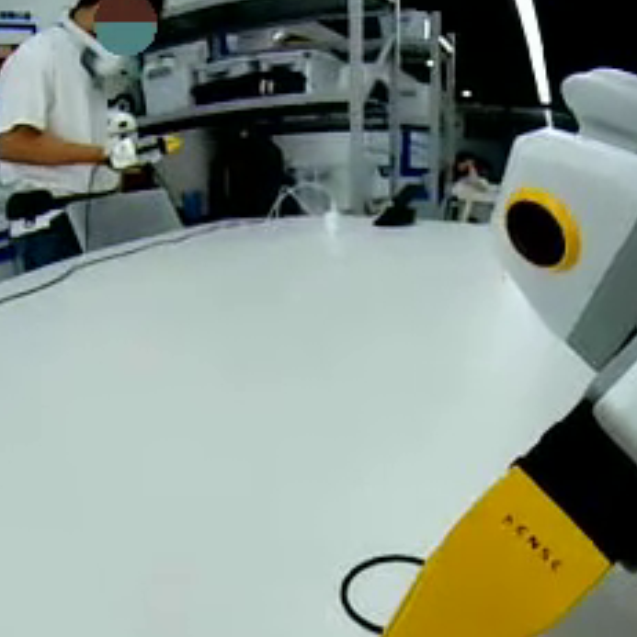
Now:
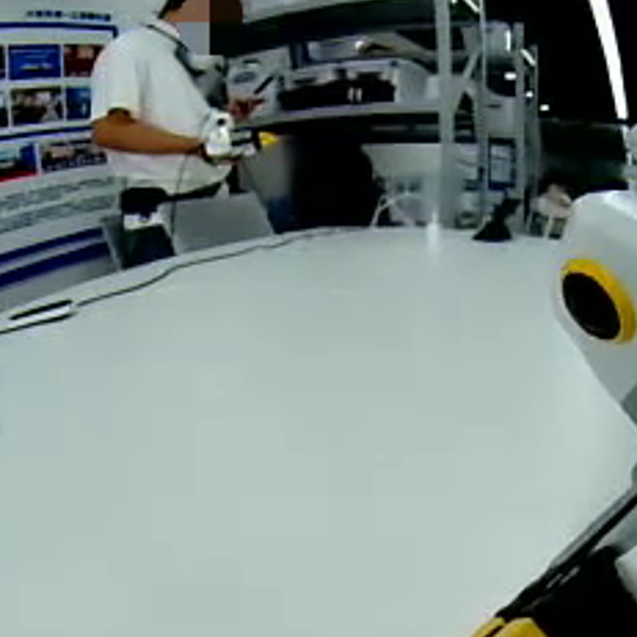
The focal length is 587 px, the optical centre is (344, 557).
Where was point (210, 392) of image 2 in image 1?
[85, 384]
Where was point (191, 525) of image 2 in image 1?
[48, 500]
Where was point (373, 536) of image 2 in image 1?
[196, 498]
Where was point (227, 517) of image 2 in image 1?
[78, 491]
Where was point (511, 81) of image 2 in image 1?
[429, 68]
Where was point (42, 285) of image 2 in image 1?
out of view
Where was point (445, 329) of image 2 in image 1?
[313, 312]
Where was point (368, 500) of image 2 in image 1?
[198, 469]
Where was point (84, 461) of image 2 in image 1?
out of view
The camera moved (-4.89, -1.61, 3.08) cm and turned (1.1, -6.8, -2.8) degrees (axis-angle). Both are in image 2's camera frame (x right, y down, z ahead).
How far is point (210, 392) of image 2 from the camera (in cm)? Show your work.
Same point in image 1: (85, 384)
Lens distortion: too large to triangulate
Estimated depth ≈ 40.1 cm
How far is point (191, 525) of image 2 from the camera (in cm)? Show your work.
Same point in image 1: (48, 500)
Lens distortion: too large to triangulate
Estimated depth ≈ 26.4 cm
